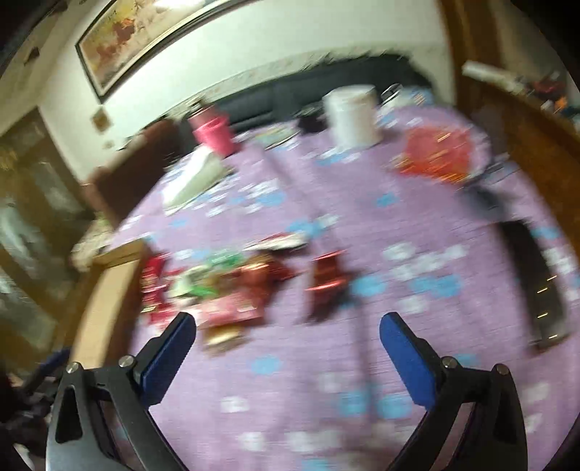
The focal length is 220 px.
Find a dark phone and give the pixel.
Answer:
(537, 283)

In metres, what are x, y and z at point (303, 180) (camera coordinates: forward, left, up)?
(0.343, -0.027, 0.109)

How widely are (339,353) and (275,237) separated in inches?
6.09

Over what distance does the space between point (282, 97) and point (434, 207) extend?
132.6 centimetres

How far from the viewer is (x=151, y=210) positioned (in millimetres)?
485

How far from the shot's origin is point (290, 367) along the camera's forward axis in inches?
6.81

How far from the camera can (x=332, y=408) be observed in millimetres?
138

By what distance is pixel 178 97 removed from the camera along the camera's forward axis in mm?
1395

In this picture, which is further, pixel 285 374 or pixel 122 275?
pixel 122 275

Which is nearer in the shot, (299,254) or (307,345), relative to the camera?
(307,345)

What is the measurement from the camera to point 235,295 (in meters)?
0.21

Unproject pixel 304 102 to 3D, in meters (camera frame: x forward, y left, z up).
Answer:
(1.166, -0.113, 0.915)

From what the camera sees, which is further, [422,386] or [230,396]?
[230,396]

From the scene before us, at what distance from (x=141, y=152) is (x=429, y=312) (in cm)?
178.2

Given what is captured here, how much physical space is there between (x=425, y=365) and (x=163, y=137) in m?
1.97

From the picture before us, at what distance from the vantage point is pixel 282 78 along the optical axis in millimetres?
1140

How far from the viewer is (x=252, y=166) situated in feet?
1.43

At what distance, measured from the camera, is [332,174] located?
1.103ft

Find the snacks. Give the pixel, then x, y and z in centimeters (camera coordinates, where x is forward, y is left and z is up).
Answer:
[225, 286], at (22.3, 6.3, -3.9)
